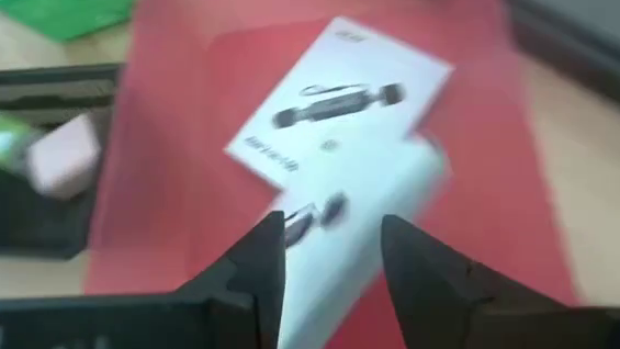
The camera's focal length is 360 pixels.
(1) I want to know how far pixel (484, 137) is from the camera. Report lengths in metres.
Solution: It's roughly 0.202 metres from the lens.
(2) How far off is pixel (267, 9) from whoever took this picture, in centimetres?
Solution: About 25.8 centimetres from the camera.
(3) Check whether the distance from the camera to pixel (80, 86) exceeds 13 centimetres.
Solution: Yep
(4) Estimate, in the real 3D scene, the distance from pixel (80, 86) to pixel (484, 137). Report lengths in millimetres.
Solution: Just about 247 millimetres.
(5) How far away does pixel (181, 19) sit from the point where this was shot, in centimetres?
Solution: The camera is 23.2 centimetres from pixel (181, 19).
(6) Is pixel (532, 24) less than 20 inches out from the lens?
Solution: Yep
